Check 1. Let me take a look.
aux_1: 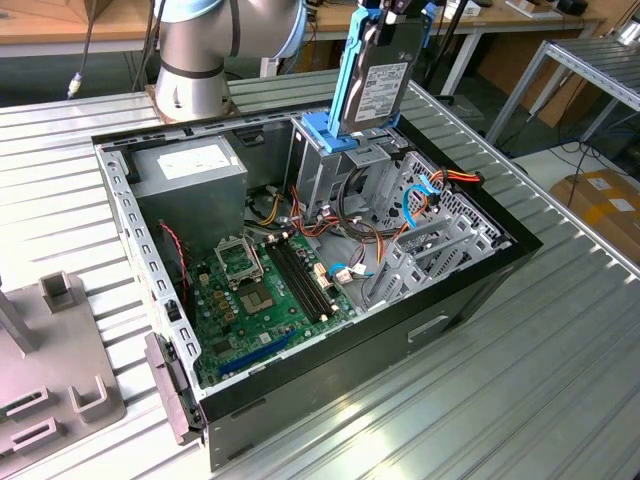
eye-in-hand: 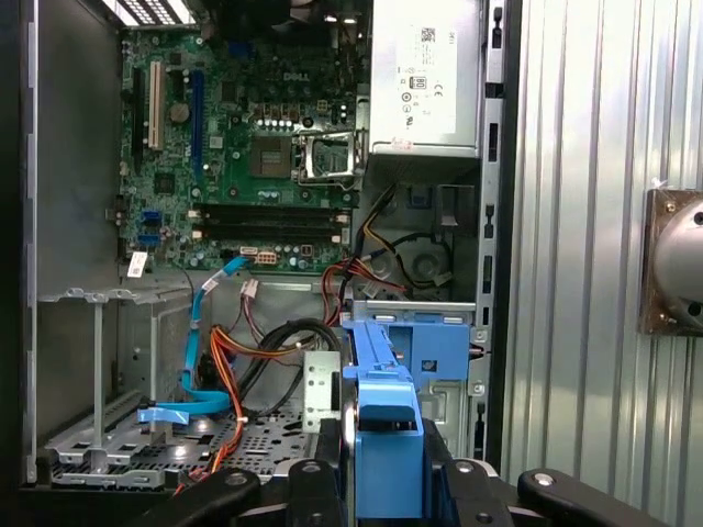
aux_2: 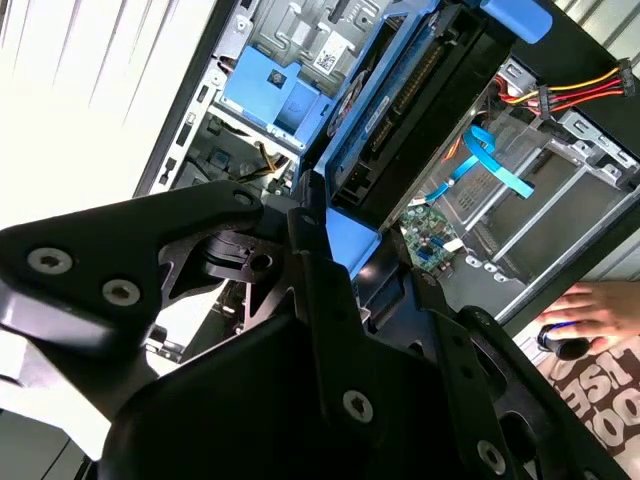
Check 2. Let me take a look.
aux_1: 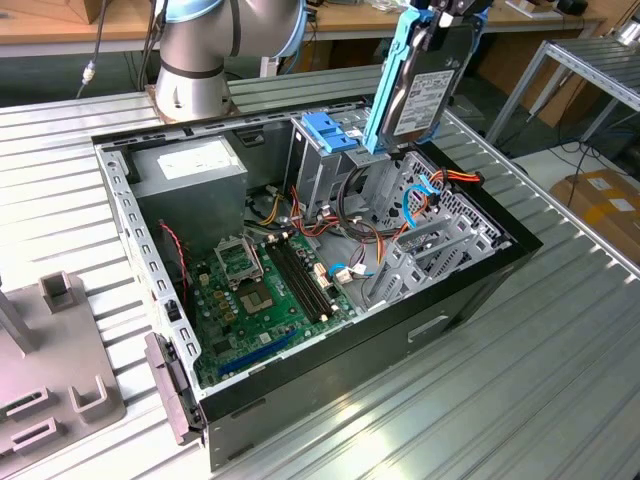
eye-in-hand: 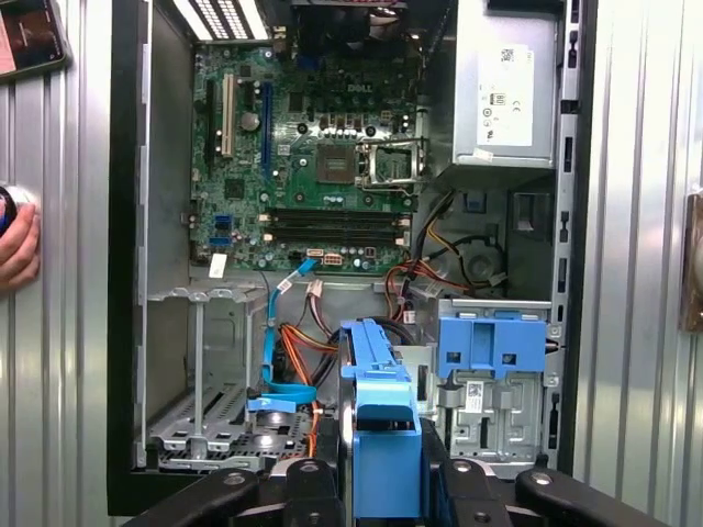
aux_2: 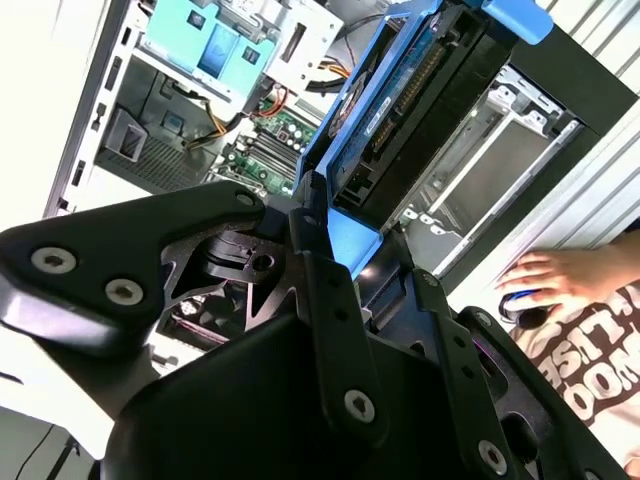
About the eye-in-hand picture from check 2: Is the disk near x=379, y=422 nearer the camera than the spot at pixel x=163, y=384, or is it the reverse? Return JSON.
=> {"result": "disk near x=379, y=422"}
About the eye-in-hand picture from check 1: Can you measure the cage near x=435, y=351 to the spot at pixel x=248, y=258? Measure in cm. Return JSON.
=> {"result_cm": 22.8}
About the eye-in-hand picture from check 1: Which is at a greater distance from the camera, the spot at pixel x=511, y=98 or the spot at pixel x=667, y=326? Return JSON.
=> {"result": "spot at pixel x=667, y=326"}
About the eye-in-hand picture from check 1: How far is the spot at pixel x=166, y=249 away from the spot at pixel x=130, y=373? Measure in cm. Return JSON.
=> {"result_cm": 14.3}
